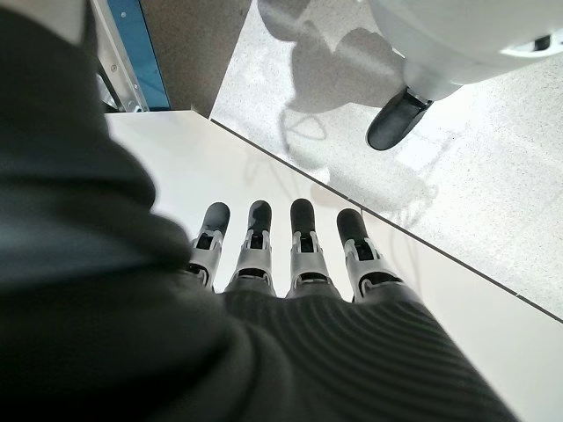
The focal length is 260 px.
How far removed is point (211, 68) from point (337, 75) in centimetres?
27.3

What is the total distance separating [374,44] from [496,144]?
0.976 feet

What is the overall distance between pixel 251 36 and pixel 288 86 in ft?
0.420

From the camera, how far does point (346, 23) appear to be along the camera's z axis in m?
0.487

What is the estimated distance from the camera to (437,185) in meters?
0.542

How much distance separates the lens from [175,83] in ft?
2.046

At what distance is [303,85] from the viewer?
1.800ft

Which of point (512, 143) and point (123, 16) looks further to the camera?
point (512, 143)

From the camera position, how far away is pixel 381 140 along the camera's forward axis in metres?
0.528

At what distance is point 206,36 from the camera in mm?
566

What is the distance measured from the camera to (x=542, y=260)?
0.518 m

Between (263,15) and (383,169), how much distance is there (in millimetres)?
401

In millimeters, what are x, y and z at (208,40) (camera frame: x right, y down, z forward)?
(-108, -374, 566)

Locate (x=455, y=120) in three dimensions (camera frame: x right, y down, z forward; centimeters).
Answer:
(37.5, -17.8, 49.9)

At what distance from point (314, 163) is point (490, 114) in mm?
331

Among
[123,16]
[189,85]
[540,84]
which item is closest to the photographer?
[123,16]

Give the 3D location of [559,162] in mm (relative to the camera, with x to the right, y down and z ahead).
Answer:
(554, -94, 465)

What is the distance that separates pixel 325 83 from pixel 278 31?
142mm

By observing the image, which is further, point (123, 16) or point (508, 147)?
point (508, 147)

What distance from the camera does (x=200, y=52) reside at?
1.904 ft

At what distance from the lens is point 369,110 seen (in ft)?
1.749

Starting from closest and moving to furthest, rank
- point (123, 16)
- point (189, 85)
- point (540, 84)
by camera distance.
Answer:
point (123, 16) < point (540, 84) < point (189, 85)

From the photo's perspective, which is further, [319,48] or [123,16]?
[319,48]
